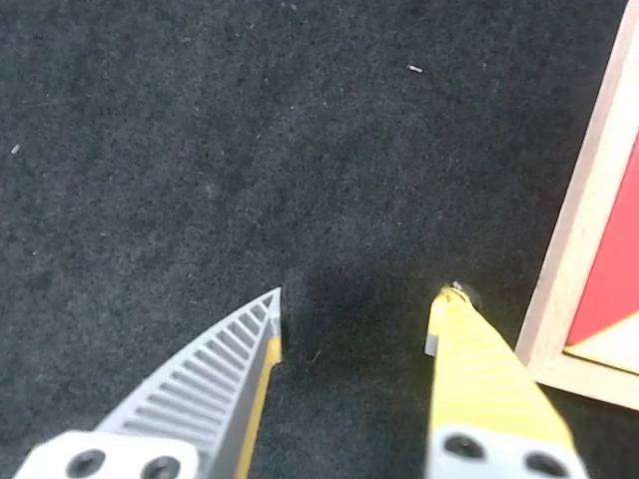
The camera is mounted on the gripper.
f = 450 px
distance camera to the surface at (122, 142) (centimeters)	13.4
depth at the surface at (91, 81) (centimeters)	13.3
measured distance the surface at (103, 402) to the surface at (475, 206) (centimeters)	12.7
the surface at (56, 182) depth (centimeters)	13.5
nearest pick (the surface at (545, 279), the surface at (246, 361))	surface at (246, 361)
